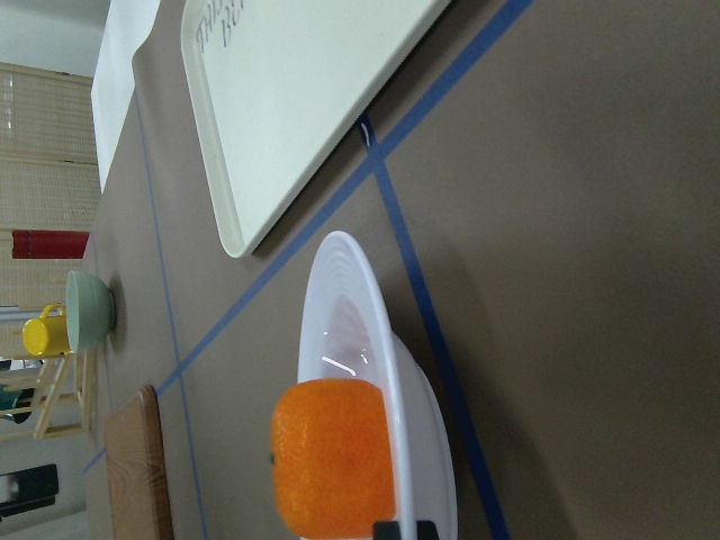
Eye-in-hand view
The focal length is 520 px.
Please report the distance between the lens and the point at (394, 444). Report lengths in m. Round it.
0.15 m

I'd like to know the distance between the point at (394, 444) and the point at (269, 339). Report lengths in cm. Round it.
26 cm

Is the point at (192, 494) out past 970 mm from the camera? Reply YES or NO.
NO

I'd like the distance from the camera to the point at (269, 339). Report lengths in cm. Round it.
40 cm

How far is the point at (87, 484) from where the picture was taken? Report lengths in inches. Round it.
45 in

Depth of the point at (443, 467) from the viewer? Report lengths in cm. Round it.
17 cm

